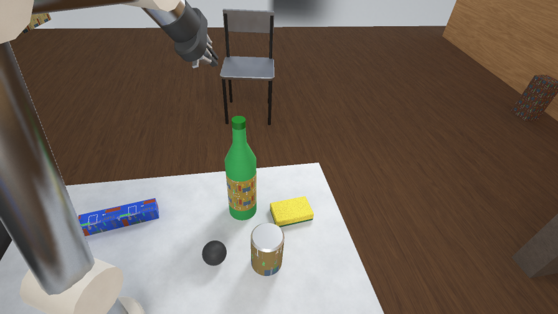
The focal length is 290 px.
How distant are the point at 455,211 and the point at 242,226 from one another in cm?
175.5

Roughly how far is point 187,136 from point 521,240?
2467 mm

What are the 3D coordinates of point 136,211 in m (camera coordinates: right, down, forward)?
(-0.370, 0.141, 0.750)

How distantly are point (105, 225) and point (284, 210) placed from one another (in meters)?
0.457

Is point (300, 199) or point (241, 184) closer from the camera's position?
point (241, 184)

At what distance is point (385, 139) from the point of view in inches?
100.23

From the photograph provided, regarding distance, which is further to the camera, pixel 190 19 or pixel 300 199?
pixel 300 199

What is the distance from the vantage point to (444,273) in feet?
5.271

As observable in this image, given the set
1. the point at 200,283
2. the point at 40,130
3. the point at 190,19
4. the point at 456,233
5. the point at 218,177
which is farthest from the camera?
the point at 456,233

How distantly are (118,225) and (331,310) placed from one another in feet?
1.838

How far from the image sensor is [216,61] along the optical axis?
2.153ft

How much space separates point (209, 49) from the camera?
63.6 centimetres

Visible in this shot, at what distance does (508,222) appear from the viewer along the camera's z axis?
1.903 m

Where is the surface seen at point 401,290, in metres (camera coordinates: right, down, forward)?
(0.646, 0.702, 1.522)

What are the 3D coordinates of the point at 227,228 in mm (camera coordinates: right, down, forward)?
(-136, 189, 768)

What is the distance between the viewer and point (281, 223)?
76.9 cm

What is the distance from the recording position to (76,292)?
0.395 metres

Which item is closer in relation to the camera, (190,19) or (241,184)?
(190,19)

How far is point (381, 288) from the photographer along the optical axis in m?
1.525

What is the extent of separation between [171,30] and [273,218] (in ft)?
1.681

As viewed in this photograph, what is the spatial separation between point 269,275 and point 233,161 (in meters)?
0.276

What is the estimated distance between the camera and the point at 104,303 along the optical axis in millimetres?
444

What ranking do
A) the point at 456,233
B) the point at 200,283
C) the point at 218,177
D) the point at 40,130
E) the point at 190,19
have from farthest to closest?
the point at 456,233
the point at 218,177
the point at 200,283
the point at 190,19
the point at 40,130
